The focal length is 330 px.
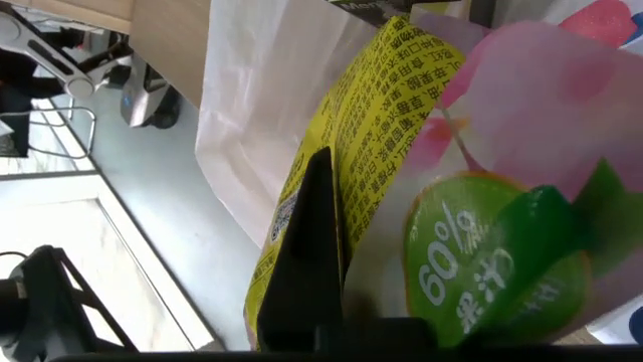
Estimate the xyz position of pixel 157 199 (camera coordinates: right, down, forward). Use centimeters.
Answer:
(-95.5, 11.4, 191.6)

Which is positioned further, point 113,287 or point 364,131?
point 113,287

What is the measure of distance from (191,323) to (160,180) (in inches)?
31.93

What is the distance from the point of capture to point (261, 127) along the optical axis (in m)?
0.25

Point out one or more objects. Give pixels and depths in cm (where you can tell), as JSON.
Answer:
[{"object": "snack bag", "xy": [391, 111], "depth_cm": 9.3}, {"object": "pink packet", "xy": [522, 151]}]

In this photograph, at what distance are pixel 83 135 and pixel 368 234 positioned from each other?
3.08 metres

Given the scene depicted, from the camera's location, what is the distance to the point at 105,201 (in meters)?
2.22

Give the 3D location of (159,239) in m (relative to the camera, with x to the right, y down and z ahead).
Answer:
(-0.949, 0.352, 1.927)

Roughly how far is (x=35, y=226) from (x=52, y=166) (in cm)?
52.0

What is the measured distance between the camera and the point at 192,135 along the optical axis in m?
1.65

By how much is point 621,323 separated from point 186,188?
178.5 cm

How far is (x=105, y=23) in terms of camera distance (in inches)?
18.54

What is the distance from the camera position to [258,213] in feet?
0.74

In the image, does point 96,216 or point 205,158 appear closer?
point 205,158

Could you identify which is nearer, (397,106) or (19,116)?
(397,106)

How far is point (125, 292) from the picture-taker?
1893 millimetres

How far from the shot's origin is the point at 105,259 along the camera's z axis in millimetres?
1998

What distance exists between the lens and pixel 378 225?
3.24 inches
